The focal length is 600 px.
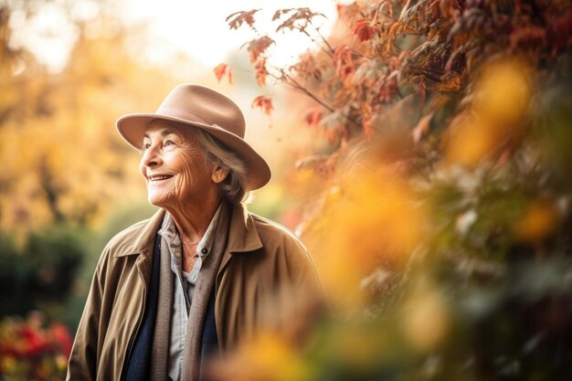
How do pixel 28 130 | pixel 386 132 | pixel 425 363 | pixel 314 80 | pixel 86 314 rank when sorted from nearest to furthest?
pixel 425 363, pixel 386 132, pixel 86 314, pixel 314 80, pixel 28 130

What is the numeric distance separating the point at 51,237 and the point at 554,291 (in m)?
9.98

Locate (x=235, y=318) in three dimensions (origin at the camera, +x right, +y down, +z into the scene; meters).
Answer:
(-0.20, 0.50, 2.33)

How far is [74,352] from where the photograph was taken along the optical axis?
8.33ft

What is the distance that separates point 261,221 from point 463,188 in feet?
6.09

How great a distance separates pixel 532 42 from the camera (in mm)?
1048

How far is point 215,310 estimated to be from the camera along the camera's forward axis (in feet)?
7.57

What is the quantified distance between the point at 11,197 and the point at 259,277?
24.6ft

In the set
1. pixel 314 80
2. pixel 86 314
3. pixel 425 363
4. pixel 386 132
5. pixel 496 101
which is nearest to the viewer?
pixel 425 363

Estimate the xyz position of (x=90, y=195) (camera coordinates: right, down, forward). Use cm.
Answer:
(-306, 9, 934)

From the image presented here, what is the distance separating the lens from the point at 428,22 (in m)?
1.85

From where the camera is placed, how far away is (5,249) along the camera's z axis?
9484mm

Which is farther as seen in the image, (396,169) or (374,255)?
(396,169)

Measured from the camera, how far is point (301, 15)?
239 centimetres

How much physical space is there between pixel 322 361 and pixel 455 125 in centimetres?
93

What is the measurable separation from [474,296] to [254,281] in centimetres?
173

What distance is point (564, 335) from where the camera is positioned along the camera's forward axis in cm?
71

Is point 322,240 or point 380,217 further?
point 322,240

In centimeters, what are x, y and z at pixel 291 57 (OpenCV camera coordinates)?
(3, -61, 272)

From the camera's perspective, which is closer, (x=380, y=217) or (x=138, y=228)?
(x=380, y=217)

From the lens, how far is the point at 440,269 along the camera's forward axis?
0.75 metres

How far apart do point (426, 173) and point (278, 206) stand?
6.14m

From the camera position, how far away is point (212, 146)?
2.55 meters
